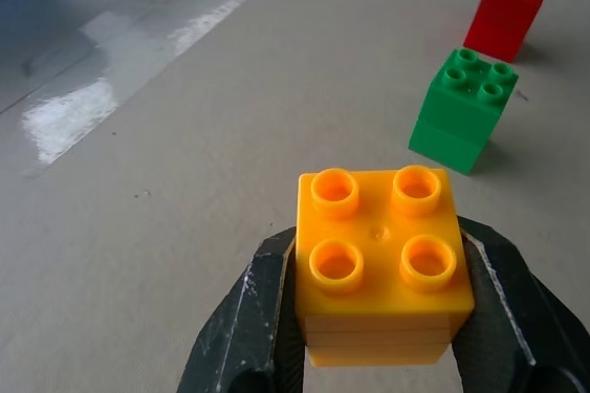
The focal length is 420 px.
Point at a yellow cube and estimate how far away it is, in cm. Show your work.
Position in the image: (380, 262)
Edges: (297, 269), (466, 263)
Size in pixels = √((466 - 297)² + (269 - 263)²) = 169 px
Physical size ≈ 3.2 cm
Depth = focal length · physical size / size in pixels = 420 · 3.2 / 169 = 8.0 cm
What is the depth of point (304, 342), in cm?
8.6
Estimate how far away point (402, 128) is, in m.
0.198
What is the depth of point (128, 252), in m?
0.154
